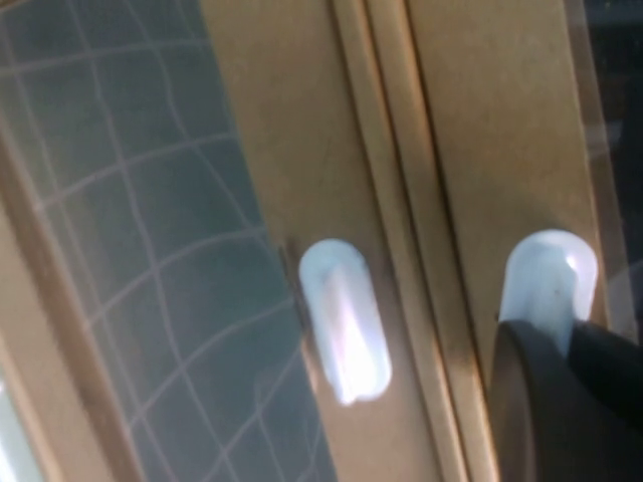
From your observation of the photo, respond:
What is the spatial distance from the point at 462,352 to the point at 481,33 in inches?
2.61

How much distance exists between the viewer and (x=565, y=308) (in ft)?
0.368

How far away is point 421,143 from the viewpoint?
0.122m

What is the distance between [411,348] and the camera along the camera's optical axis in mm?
138

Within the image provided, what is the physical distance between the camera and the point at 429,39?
0.380 ft

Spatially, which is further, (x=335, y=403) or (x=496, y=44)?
(x=335, y=403)

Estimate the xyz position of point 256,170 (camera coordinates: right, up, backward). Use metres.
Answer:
(-0.013, 0.018, -0.139)

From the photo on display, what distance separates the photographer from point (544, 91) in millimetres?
111

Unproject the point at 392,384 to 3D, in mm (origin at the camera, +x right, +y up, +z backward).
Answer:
(19, -32, -143)

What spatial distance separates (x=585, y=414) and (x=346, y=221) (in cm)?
7.6

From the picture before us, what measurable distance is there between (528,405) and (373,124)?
72 millimetres

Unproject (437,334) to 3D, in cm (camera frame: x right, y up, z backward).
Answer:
(2.8, -1.9, -13.5)

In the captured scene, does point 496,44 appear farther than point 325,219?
No

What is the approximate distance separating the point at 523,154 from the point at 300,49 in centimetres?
5.0

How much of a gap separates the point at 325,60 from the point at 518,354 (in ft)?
0.229

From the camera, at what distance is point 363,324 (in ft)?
0.450

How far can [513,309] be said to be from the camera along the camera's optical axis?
0.386 ft

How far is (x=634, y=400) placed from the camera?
72 mm

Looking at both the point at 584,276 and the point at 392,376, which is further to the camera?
the point at 392,376

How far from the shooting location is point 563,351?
0.323ft
